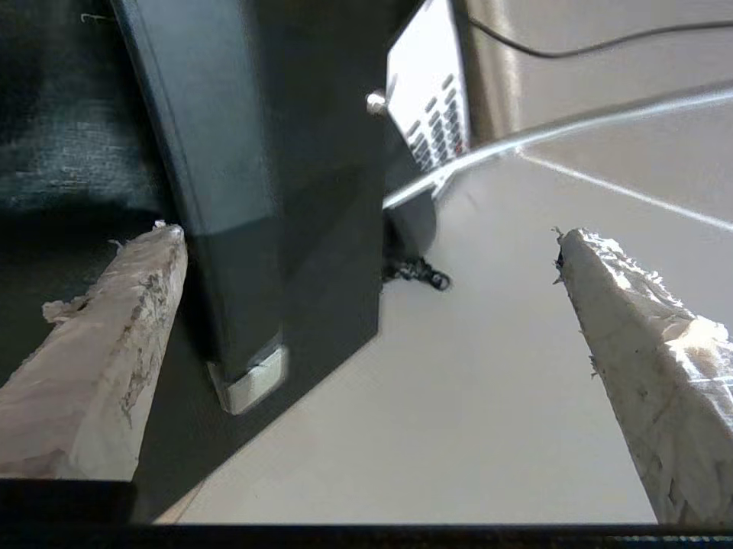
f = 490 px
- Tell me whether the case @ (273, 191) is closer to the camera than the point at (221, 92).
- no
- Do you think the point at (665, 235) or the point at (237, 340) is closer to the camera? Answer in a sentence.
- The nearer to the camera, of the point at (665, 235) and the point at (237, 340), is the point at (237, 340).
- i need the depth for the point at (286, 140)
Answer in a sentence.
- The range from the camera to the point at (286, 140) is 5.8 inches.
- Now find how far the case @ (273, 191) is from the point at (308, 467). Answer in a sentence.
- The segment joining the point at (308, 467) and the case @ (273, 191) has a length of 14.6 inches.
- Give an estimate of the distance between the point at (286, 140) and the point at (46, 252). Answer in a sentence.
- A string stretched from the point at (286, 140) to the point at (46, 252) would measure 2.8 inches.
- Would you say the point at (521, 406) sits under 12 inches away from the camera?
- no
